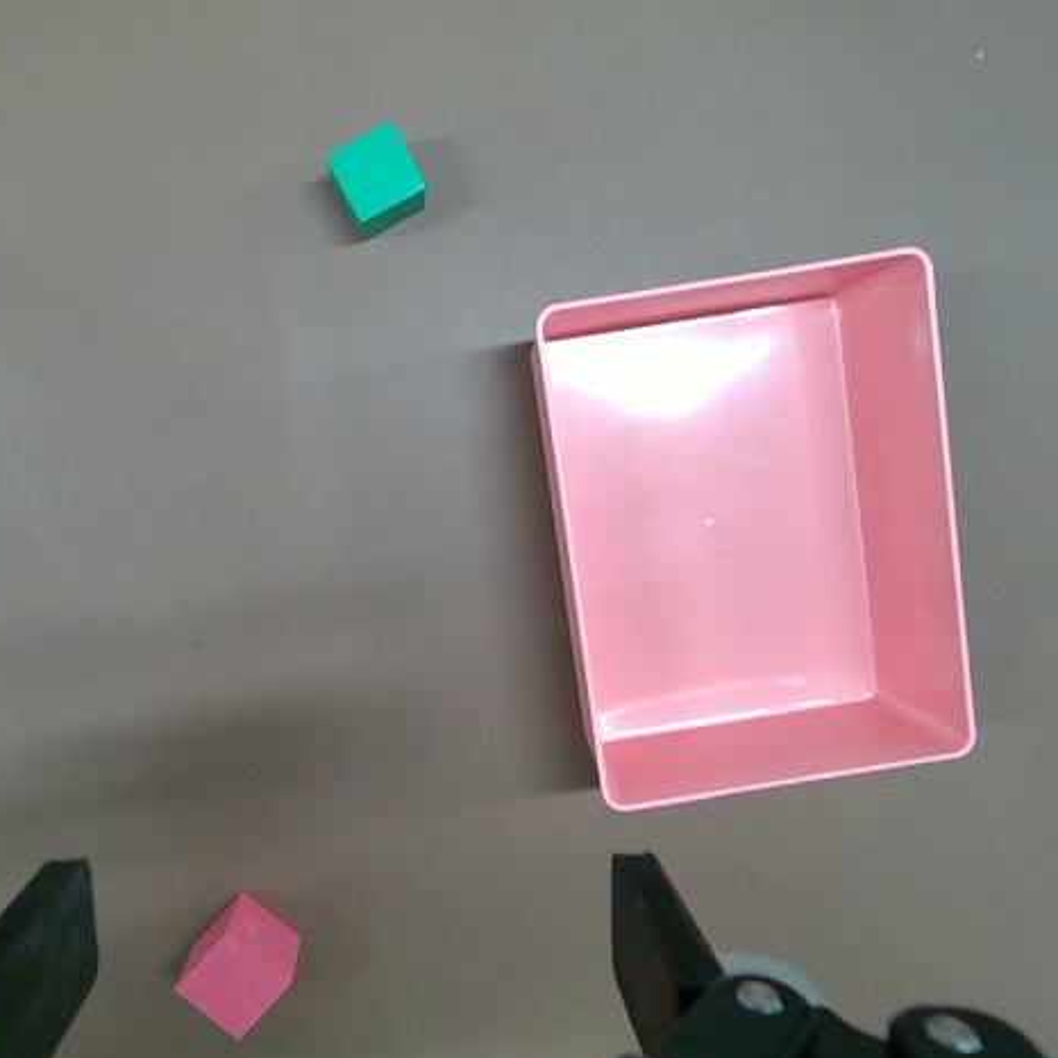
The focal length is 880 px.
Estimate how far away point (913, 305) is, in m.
0.547
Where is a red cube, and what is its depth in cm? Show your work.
Location: (237, 963)
Edge pixels: (203, 933), (278, 998)
Apparent size = sqrt((278 - 203)^2 + (998 - 933)^2) = 99 px
True size: about 7.3 cm
Depth = focal length * true size / apparent size = 880 * 7.3 / 99 = 64.9 cm
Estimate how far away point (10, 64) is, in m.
0.603
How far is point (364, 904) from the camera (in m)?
0.676
